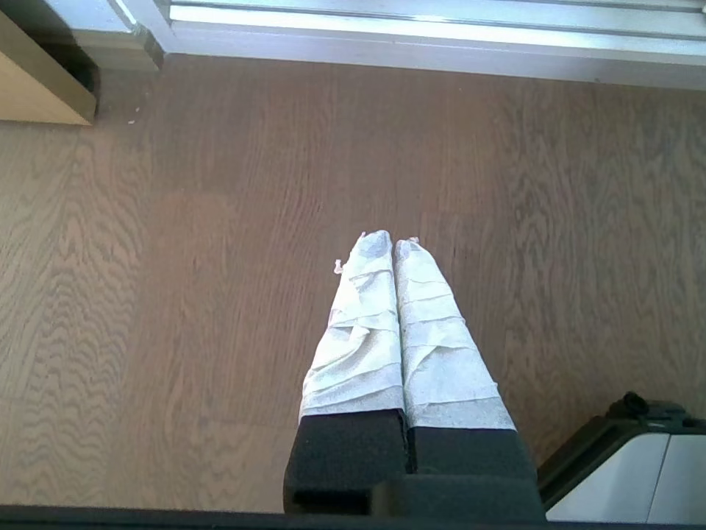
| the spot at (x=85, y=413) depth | 0.667 meters |
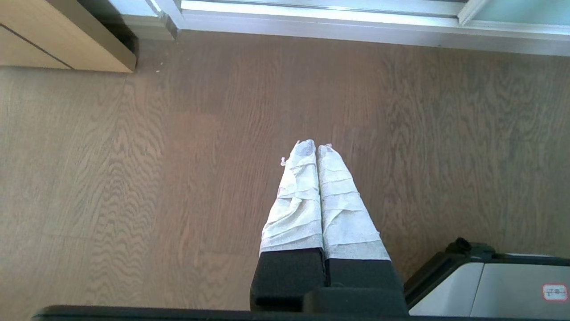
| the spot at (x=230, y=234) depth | 0.677 meters |
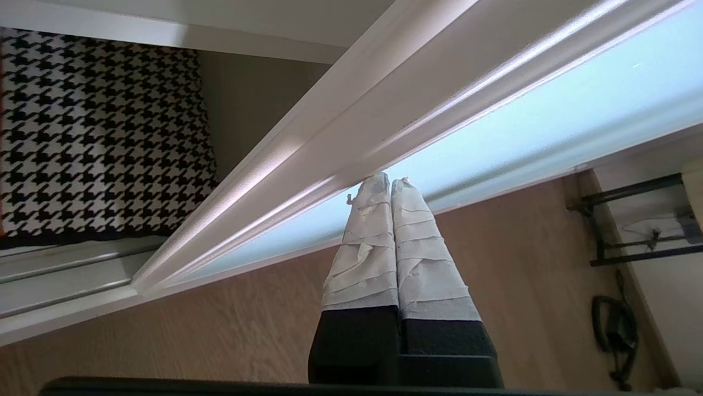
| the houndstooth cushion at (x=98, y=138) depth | 0.441 meters |
